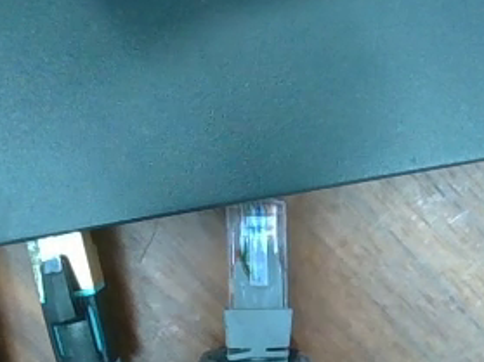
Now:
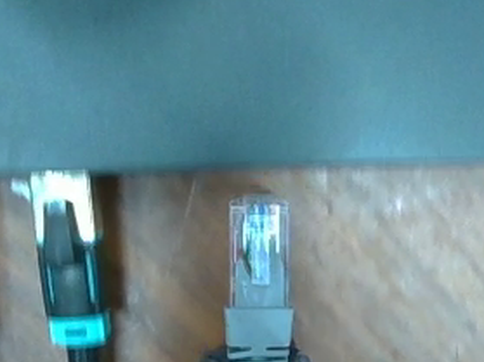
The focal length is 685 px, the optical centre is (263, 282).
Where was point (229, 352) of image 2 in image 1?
on the gripper
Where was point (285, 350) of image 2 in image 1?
on the gripper
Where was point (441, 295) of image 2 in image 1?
[357, 347]
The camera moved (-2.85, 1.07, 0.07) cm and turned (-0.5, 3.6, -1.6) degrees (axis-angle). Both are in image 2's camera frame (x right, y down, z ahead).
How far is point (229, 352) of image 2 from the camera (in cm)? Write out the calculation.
In image 1: it moves with the camera, so can't triangulate
Estimated depth ≈ 13.2 cm
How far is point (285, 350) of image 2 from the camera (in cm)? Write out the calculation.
In image 1: it moves with the camera, so can't triangulate
Estimated depth ≈ 13.1 cm
